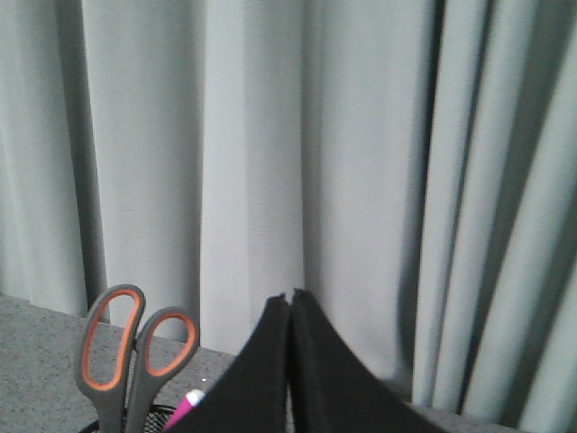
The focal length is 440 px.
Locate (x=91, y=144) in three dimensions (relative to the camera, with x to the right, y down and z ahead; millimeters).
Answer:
(-229, -71, 508)

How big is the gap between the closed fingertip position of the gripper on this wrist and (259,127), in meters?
0.300

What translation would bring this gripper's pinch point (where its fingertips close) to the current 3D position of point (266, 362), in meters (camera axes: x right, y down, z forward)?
(-0.005, -0.004, -0.038)

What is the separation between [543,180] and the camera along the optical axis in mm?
382

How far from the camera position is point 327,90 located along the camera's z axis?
0.424 metres

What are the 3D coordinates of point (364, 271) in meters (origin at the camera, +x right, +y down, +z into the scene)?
(0.077, 0.067, 0.465)

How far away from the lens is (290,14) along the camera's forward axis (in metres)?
0.381

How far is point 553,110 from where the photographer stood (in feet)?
1.203

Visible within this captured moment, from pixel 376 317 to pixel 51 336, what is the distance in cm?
36.8

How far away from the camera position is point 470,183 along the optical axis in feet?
1.283

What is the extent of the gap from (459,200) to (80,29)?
1.396 ft

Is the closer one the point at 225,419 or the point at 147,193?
the point at 225,419

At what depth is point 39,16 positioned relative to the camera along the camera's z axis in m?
0.440

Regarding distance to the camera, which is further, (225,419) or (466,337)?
(466,337)

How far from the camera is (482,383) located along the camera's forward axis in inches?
17.89

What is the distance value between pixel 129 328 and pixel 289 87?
23.9 cm

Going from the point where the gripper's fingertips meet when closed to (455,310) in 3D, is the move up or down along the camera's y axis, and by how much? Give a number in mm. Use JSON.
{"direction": "down", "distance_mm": 68}

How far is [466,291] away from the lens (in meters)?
0.422

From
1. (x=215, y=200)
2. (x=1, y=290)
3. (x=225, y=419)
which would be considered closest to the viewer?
(x=225, y=419)

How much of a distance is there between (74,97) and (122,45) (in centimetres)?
11.3

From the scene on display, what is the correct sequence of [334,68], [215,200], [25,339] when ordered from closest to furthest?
[334,68], [215,200], [25,339]

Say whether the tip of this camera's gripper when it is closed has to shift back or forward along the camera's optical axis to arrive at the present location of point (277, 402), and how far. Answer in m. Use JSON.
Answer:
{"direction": "back", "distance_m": 0.051}

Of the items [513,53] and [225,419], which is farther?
[513,53]

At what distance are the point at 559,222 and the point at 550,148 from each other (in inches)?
2.72

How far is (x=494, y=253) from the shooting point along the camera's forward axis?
42.7 centimetres

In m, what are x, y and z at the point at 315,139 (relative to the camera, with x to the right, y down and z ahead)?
(0.023, -0.068, 0.441)

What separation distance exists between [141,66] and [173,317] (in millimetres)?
248
